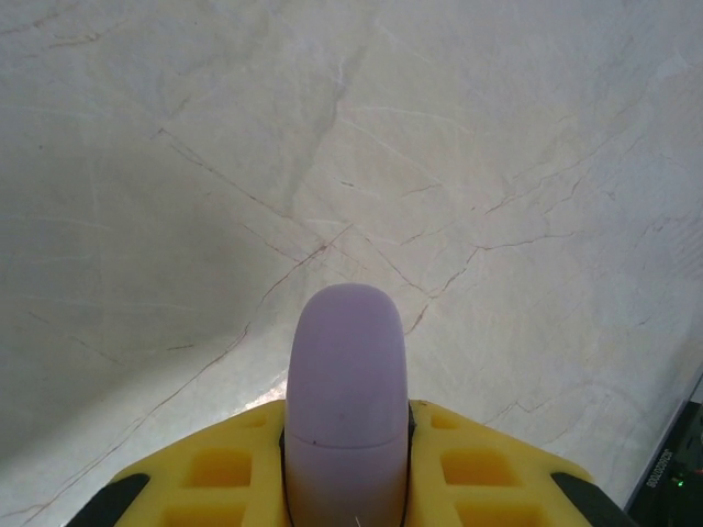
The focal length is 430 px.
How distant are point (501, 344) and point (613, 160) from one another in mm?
156

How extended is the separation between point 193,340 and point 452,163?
121mm

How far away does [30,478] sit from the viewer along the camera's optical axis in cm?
9.5

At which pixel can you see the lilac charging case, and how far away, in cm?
[346,362], 6.4 cm

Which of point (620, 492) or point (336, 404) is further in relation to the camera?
point (620, 492)

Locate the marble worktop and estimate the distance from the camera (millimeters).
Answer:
[494, 165], 194 millimeters

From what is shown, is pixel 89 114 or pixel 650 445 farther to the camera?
pixel 650 445

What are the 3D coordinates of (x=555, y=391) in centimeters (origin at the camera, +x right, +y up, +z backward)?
(11.8, -7.1, -24.0)

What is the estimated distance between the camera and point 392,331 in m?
0.070

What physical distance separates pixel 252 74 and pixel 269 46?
0.42 inches

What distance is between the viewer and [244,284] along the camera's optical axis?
0.406 feet

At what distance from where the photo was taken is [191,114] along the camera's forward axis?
0.112 meters

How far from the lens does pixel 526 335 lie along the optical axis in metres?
0.219

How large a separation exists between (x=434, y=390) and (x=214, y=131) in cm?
12.9

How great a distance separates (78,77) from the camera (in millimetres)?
97

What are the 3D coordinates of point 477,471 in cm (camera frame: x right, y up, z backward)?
(2.1, -3.3, -6.8)

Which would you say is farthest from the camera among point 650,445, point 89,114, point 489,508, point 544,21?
point 650,445

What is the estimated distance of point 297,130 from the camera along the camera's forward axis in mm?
131

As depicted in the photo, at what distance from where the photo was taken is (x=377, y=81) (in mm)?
149
